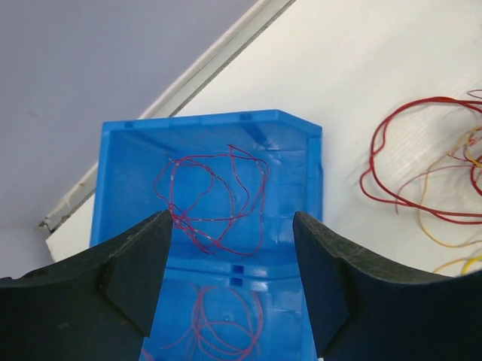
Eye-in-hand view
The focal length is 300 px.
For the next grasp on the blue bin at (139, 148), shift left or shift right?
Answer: left
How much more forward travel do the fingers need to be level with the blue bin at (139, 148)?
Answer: 18.6cm
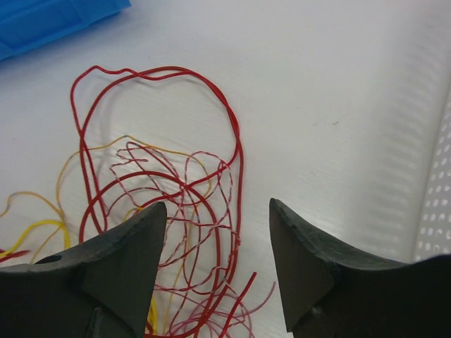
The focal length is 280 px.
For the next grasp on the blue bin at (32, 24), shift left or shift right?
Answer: left
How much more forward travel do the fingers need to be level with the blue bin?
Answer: 15.3cm
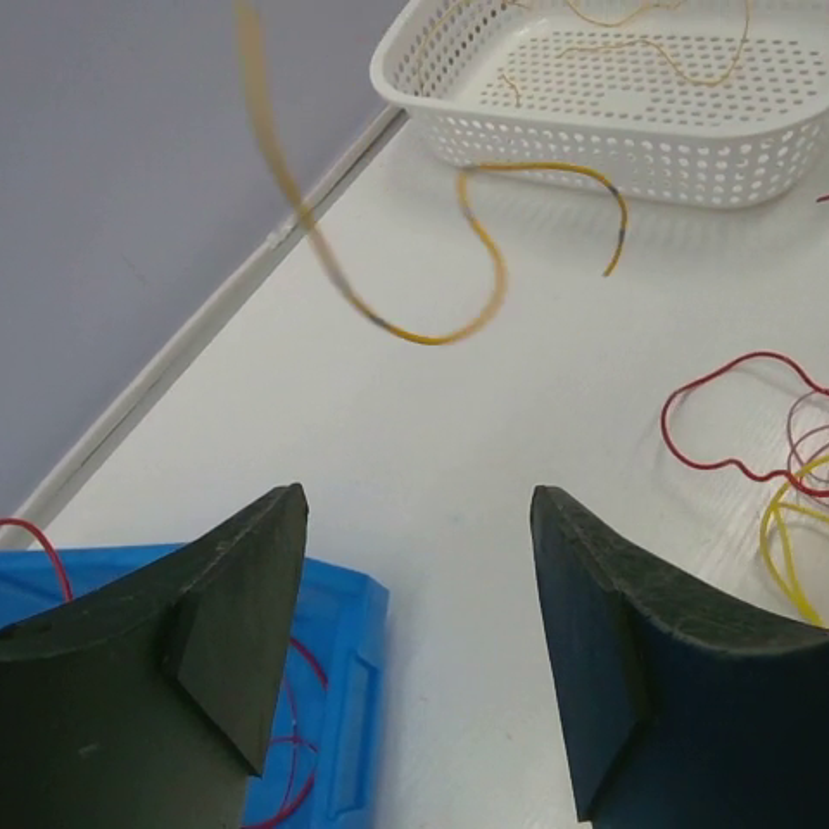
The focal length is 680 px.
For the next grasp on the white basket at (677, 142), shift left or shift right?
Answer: right
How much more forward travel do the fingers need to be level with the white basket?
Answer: 30.1cm
